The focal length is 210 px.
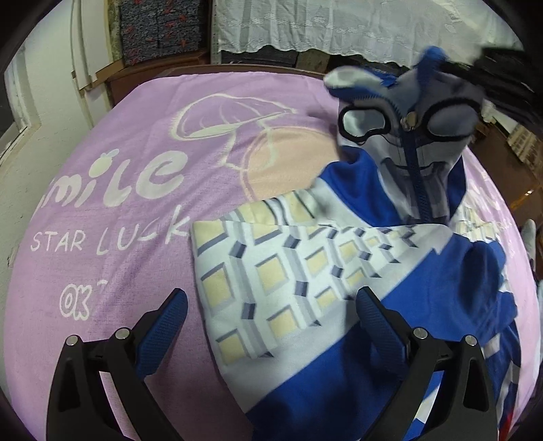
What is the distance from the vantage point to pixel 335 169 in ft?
0.56

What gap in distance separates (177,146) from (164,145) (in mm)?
18

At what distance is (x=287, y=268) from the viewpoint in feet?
0.40

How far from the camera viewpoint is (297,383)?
0.09 m

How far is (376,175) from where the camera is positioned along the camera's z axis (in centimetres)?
16.1

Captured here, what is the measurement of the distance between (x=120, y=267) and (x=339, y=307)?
149mm

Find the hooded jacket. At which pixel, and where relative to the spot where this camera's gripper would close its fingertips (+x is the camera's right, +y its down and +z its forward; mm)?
[339,278], offset (42, -5, -9)

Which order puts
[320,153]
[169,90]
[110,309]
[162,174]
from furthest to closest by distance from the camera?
[169,90] > [320,153] > [162,174] > [110,309]

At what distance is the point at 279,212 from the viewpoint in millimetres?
145

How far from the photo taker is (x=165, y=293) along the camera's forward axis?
0.11 m

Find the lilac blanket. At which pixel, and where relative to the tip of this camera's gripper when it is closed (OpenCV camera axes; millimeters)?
(136, 210), offset (-113, -51, 15)

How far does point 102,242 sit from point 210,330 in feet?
0.38

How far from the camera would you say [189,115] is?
23.1 centimetres

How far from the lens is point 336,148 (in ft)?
0.72

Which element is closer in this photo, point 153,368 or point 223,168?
point 153,368

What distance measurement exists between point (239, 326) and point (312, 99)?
34.8 centimetres

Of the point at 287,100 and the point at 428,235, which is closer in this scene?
the point at 428,235

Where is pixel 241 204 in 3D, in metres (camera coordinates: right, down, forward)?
(-0.024, -0.020, 0.159)

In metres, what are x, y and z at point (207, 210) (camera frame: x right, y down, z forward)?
(-0.050, -0.015, 0.152)
